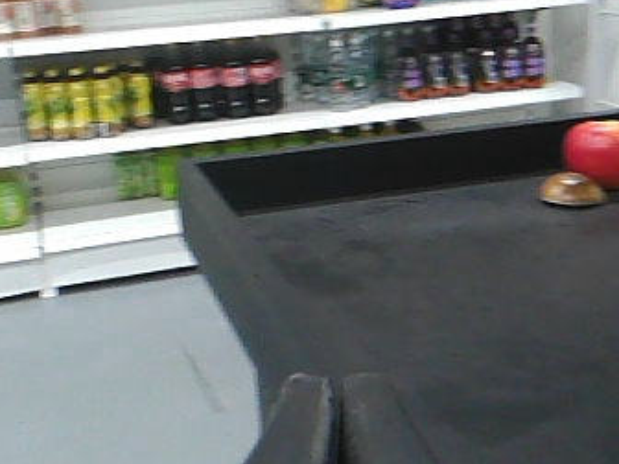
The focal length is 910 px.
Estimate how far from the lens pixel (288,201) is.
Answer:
1.14 m.
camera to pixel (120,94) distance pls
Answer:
2.71 m.
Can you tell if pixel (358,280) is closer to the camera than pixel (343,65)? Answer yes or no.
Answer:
Yes.
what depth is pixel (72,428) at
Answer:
1.97 m.
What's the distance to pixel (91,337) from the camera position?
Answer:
2.39 m.
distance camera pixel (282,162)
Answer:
1.12 m.
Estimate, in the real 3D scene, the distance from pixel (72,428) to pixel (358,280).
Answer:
1.25 m.
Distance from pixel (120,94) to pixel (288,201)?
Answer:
1.70 m.
